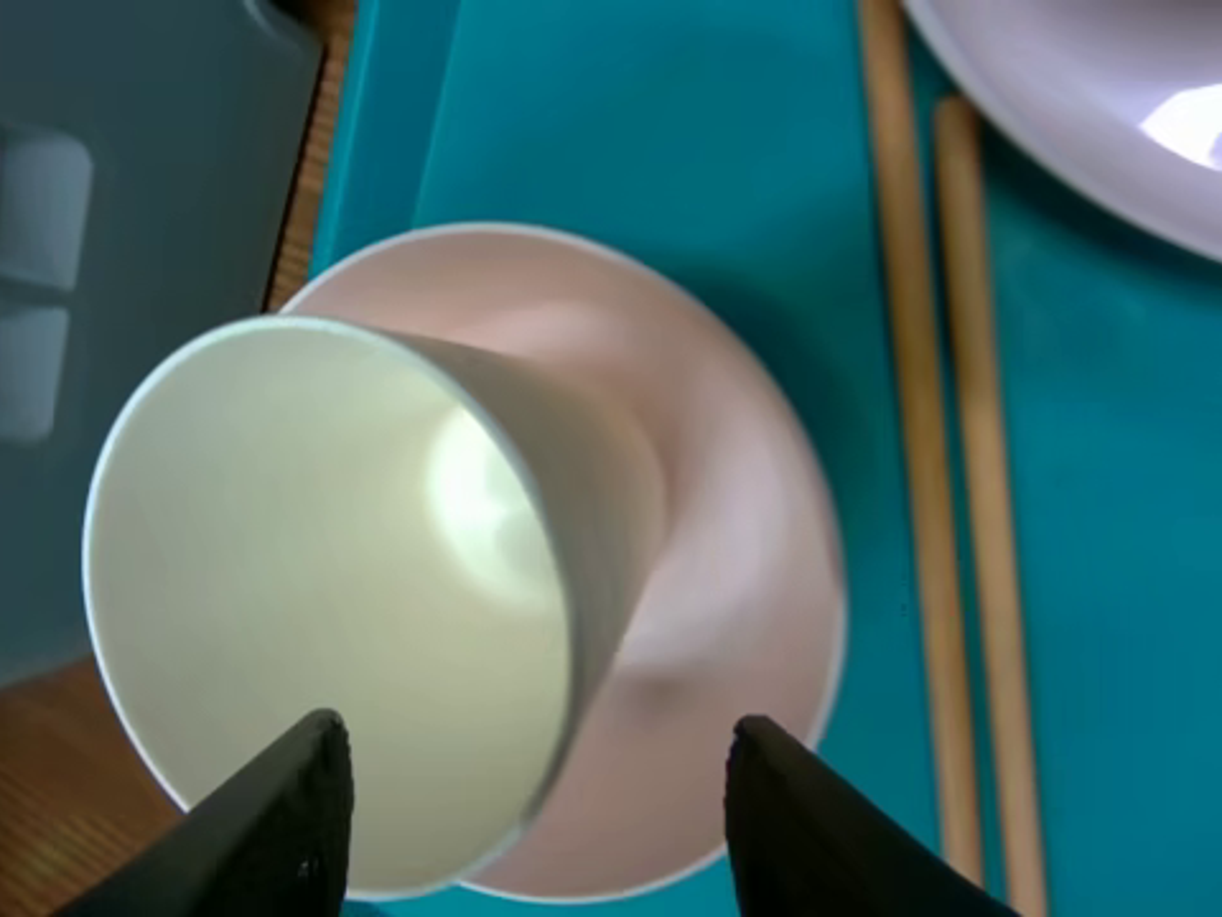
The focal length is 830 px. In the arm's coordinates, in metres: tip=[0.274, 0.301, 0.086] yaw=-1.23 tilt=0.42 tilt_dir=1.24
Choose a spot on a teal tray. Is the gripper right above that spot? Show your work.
Teal tray: pixel (635, 123)
Going straight down, the gripper lands at: (668, 562)
Offset right in the image ≈ -0.011 m
Offset up in the image ≈ 0.089 m
Image right, in the arm's axes = (cos(yaw), sin(yaw)) = (cos(-1.23), sin(-1.23)) = (0.334, -0.942)
Image up, in the arm's axes = (-sin(yaw), cos(yaw)) = (0.942, 0.334)
Move = offset right * image right + offset up * image up = -0.011 * (0.334, -0.942) + 0.089 * (0.942, 0.334) = (0.080, 0.040) m
New position = tip + move = (0.274, 0.301) + (0.080, 0.040) = (0.354, 0.341) m
Length of the move = sqrt(0.080^2 + 0.040^2) = 0.089 m
Lined up (within 0.02 m)? 0.089 >= 0.02, so no
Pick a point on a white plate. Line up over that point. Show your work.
White plate: pixel (1179, 100)
Going straight down, the gripper lands at: (668, 562)
Offset right in the image ≈ 0.081 m
Offset up in the image ≈ 0.084 m
Image right, in the arm's axes = (cos(yaw), sin(yaw)) = (cos(-1.23), sin(-1.23)) = (0.334, -0.942)
Image up, in the arm's axes = (-sin(yaw), cos(yaw)) = (0.942, 0.334)
Move = offset right * image right + offset up * image up = 0.081 * (0.334, -0.942) + 0.084 * (0.942, 0.334) = (0.106, -0.048) m
New position = tip + move = (0.274, 0.301) + (0.106, -0.048) = (0.380, 0.253) m
Length of the move = sqrt(0.106^2 + (-0.048)^2) = 0.116 m
Lined up to begin with (within 0.02 m)? 0.116 >= 0.02, so no
